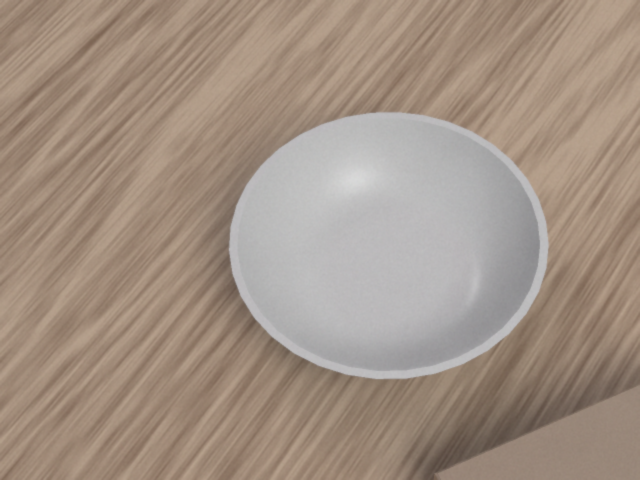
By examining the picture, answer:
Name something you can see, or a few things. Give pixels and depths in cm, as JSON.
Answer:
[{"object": "bowl", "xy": [388, 245], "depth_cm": 46.2}]

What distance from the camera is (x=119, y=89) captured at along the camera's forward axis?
0.517m

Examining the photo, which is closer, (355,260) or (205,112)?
(355,260)

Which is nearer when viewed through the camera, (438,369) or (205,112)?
(438,369)

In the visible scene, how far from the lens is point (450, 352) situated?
0.423m

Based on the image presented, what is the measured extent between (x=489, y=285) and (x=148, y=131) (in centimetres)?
16.1

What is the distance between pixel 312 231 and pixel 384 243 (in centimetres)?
2.8

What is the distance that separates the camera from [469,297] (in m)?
0.446

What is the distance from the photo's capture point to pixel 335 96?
1.671ft

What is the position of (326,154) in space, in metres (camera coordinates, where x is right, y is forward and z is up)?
(0.003, 0.468, 0.034)

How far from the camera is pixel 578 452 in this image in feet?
1.263

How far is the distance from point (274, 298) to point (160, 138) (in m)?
0.102

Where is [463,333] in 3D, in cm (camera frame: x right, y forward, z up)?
(5.2, 43.3, -3.4)

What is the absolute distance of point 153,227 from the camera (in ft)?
1.564

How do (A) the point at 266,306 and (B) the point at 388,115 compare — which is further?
(B) the point at 388,115

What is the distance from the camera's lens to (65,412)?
0.434 meters

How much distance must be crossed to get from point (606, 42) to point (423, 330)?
167mm

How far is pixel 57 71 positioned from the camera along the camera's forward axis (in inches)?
20.67
